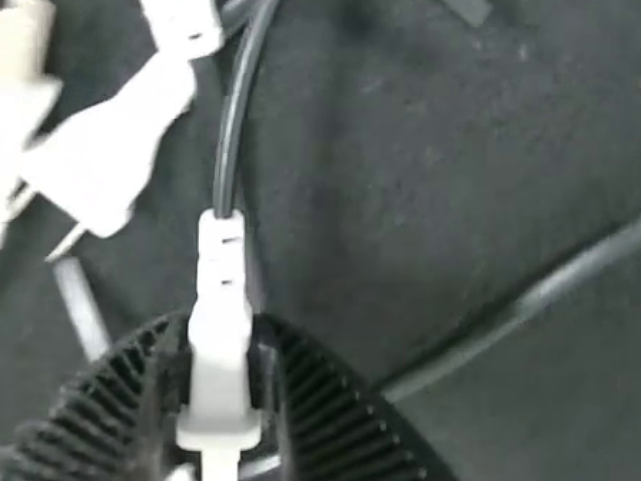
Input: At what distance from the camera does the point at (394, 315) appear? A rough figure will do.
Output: 16 cm
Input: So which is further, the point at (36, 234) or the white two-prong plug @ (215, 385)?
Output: The point at (36, 234)
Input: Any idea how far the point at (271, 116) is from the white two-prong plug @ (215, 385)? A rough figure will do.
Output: 6 cm
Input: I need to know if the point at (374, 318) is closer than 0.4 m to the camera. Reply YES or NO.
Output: YES
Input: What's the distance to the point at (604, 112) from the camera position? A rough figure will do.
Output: 14 cm
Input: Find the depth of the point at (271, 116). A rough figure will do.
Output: 13 cm
